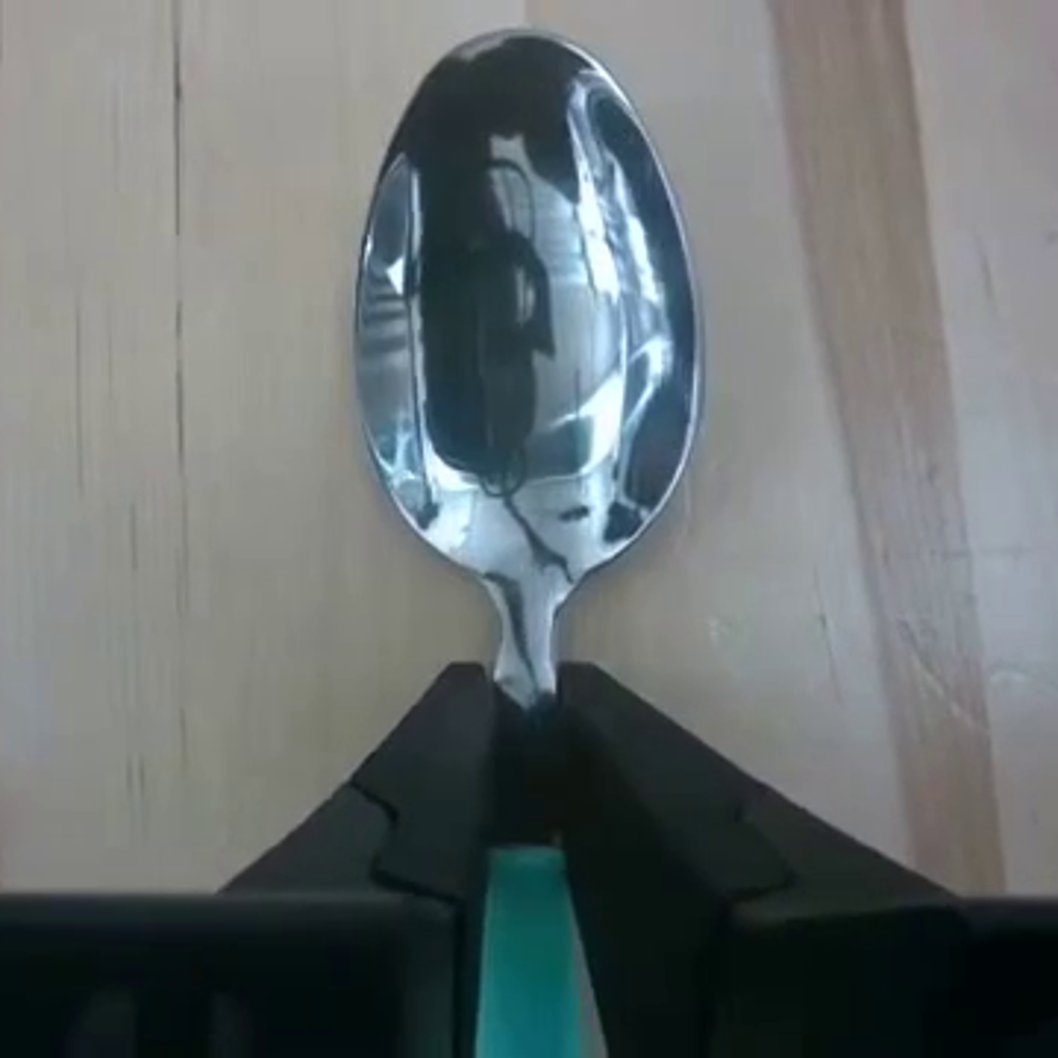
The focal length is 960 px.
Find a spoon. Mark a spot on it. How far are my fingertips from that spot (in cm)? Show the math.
Where the fingertips would meet: at (521, 698), depth ~ 10.9 cm
Spoon: at (521, 310), depth ~ 8.9 cm
Forward = object depth - fingertip depth = 8.9 - 10.9 = -2.0 cm
Right of the fingertips ~ -0.2 cm
Down from the fingertips ~ -3.9 cm
Straight-line distance = sqrt(forward**2 + right**2 + down**2) = sqrt((-2.0)**2 + (-0.2)**2 + (-3.9)**2) = 4.4 cm
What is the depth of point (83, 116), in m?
0.111
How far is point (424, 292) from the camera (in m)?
0.091
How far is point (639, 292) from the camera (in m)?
0.089
